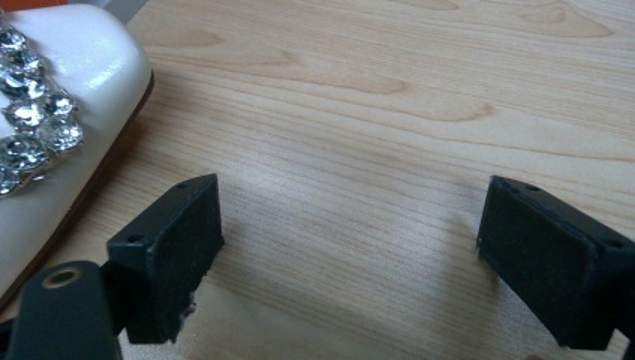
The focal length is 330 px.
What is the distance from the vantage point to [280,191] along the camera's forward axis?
0.110m

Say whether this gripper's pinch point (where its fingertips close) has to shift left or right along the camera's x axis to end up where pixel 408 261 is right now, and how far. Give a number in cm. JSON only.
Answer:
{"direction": "right", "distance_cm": 1.9}

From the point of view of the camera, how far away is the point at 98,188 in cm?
11.0

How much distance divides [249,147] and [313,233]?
0.130 feet

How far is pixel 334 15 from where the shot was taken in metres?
0.152

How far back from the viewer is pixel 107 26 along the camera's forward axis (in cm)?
9.1

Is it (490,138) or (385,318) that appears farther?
(490,138)

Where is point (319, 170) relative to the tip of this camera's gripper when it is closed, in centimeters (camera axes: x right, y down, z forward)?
(-0.8, -1.0, 0.2)

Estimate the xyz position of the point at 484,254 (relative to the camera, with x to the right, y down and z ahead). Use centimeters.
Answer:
(5.0, 2.2, 9.7)

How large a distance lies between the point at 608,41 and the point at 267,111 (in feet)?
0.493

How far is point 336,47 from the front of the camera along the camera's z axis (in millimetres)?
142

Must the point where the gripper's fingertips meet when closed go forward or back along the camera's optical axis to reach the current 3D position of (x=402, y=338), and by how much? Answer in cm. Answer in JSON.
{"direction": "back", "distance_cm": 2.3}

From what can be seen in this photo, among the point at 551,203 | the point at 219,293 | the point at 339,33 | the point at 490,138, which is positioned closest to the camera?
the point at 551,203

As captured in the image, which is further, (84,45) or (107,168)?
(107,168)

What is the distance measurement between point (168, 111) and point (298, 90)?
2.02 inches

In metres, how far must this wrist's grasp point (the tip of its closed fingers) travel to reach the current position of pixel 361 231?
0.014

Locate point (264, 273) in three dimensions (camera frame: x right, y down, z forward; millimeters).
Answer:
(-16, 28, 98)

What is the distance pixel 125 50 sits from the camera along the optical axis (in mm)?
91

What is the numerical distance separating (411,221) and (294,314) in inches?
1.82

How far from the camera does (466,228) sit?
4.09 inches

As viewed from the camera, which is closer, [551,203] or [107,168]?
[551,203]

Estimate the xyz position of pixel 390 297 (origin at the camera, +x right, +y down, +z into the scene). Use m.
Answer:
(0.021, 0.034, 0.095)

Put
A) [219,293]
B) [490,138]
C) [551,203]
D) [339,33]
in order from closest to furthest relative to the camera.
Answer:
1. [551,203]
2. [219,293]
3. [490,138]
4. [339,33]

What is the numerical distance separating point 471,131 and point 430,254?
0.167ft

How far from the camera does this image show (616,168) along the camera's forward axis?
0.369 feet

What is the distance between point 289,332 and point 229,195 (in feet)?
0.154

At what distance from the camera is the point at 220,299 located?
9.4 centimetres
